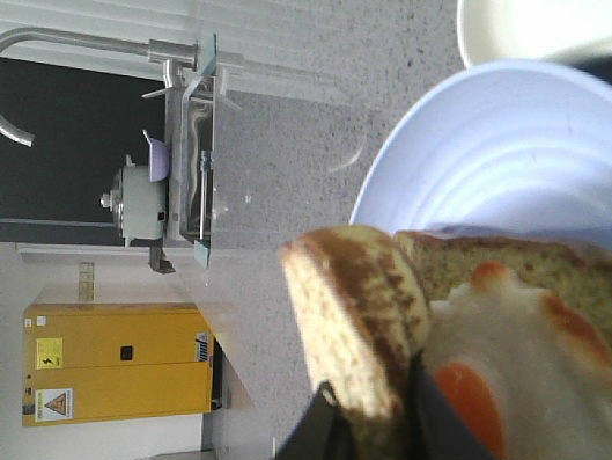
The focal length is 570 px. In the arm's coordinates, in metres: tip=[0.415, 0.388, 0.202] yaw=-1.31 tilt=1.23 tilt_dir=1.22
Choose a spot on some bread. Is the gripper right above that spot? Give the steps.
Bread: pixel (361, 307)
Going straight down, the gripper lands at: (542, 415)
Offset right in the picture ≈ 0.020 m (measured parallel to the ground, though from here the point appears left of the landing spot)
Offset up in the picture ≈ 0.021 m
Picture right, in the arm's axes = (cos(yaw), sin(yaw)) = (cos(-1.31), sin(-1.31)) = (0.258, -0.966)
Picture up, in the arm's axes = (-sin(yaw), cos(yaw)) = (0.966, 0.258)
Move = offset right * picture right + offset up * picture up = 0.020 * (0.258, -0.966) + 0.021 * (0.966, 0.258) = (0.025, -0.014) m
Goal = tip + move = (0.415, 0.388) + (0.025, -0.014) = (0.440, 0.374) m
Length of the move = sqrt(0.025^2 + (-0.014)^2) = 0.029 m
Lined up (within 0.02 m)? 0.029 >= 0.02, so no
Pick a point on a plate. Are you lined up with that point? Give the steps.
Plate: pixel (521, 147)
Going straight down, the gripper lands at: (542, 415)
Offset right in the picture ≈ -0.029 m
Offset up in the picture ≈ 0.082 m
Picture right, in the arm's axes = (cos(yaw), sin(yaw)) = (cos(-1.31), sin(-1.31)) = (0.258, -0.966)
Picture up, in the arm's axes = (-sin(yaw), cos(yaw)) = (0.966, 0.258)
Move = offset right * picture right + offset up * picture up = -0.029 * (0.258, -0.966) + 0.082 * (0.966, 0.258) = (0.072, 0.049) m
Goal = tip + move = (0.415, 0.388) + (0.072, 0.049) = (0.487, 0.437) m
Length of the move = sqrt(0.072^2 + 0.049^2) = 0.087 m
Lined up (within 0.02 m)? 0.087 >= 0.02, so no
